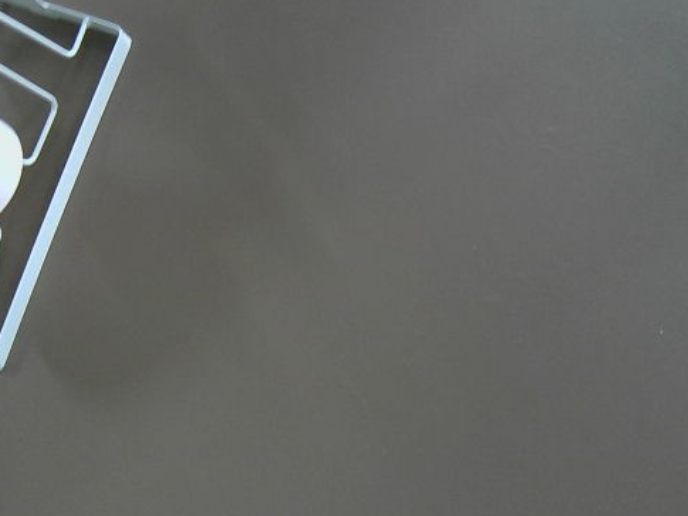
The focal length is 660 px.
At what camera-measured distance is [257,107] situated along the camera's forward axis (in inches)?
16.51

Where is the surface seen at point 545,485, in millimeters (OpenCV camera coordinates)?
(103, 117, 337)

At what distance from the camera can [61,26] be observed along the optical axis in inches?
18.22

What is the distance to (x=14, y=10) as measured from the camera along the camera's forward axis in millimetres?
472

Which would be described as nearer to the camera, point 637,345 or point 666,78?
point 637,345

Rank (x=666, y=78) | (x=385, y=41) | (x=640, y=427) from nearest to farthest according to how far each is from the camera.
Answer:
(x=640, y=427) < (x=666, y=78) < (x=385, y=41)

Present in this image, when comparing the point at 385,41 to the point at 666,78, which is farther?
the point at 385,41

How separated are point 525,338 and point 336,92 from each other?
185 millimetres

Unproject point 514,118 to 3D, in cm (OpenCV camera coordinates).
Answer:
(9.6, -7.9, 37.9)

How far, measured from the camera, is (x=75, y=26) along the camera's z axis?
46.0cm

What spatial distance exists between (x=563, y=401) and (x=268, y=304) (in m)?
0.17

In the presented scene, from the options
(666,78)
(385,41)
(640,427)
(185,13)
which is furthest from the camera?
(185,13)

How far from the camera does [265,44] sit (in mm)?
427

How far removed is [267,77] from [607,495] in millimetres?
309

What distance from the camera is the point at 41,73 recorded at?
1.506 ft

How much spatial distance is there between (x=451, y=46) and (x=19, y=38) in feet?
1.00

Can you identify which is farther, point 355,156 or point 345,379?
point 355,156

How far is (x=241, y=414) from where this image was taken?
0.38 m

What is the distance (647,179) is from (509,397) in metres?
0.14

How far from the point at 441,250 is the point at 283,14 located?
18.8 cm

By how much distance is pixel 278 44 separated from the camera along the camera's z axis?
425 mm

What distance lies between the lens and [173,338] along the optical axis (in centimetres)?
39.7

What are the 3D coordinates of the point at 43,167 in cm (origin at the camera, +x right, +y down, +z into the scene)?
(-20.5, -6.1, 44.6)
